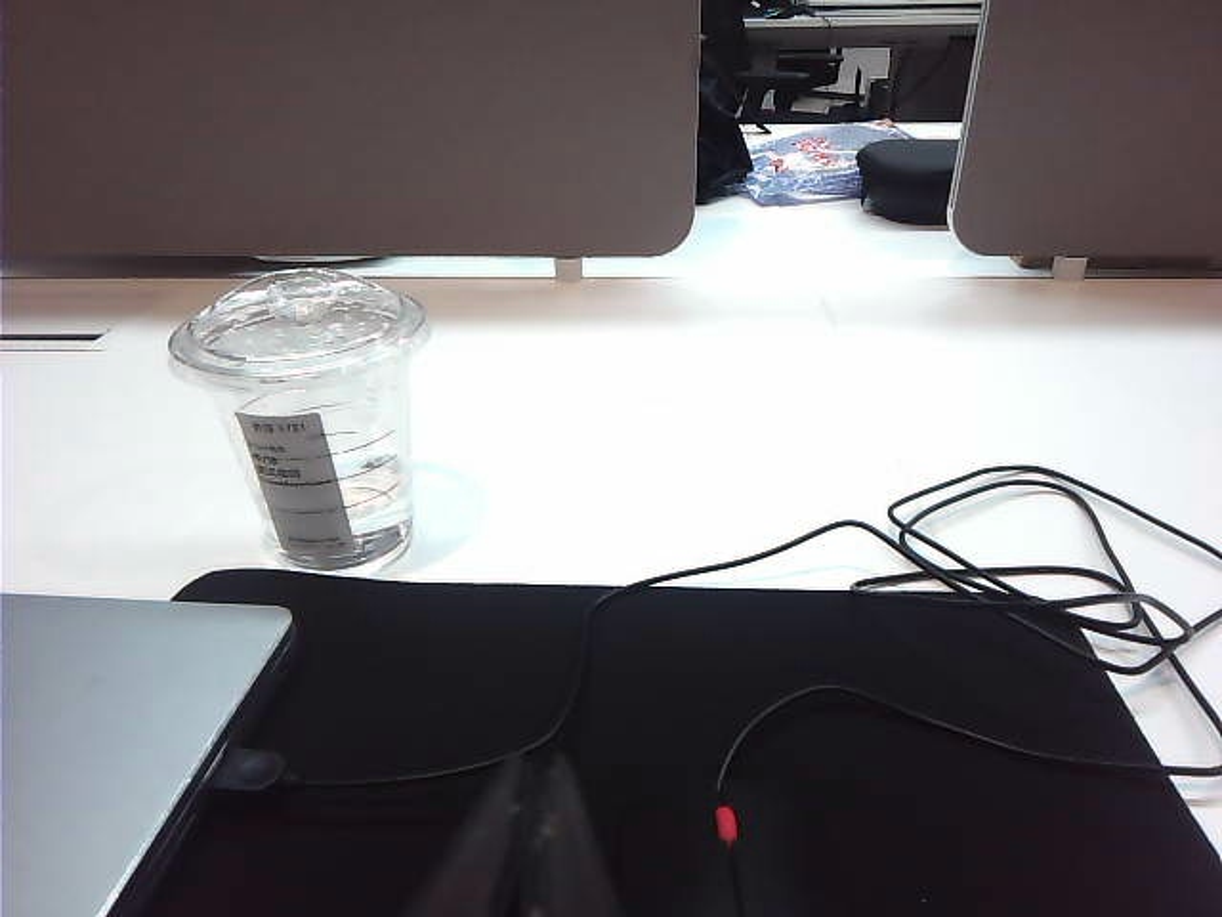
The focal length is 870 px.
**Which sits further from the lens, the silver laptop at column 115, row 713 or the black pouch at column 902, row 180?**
The black pouch

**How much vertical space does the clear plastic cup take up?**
4.5 inches

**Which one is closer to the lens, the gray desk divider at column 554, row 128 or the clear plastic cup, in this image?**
The clear plastic cup

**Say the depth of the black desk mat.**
10.2 inches

